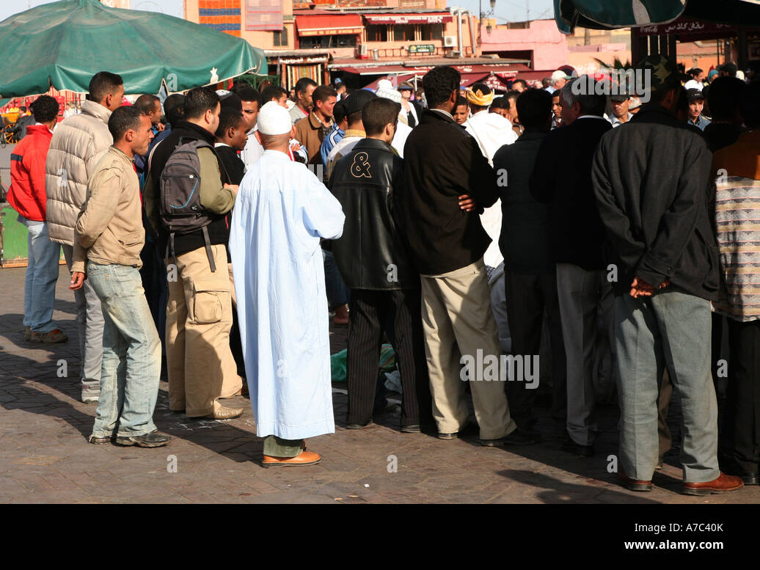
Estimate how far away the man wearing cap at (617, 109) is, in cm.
828.1
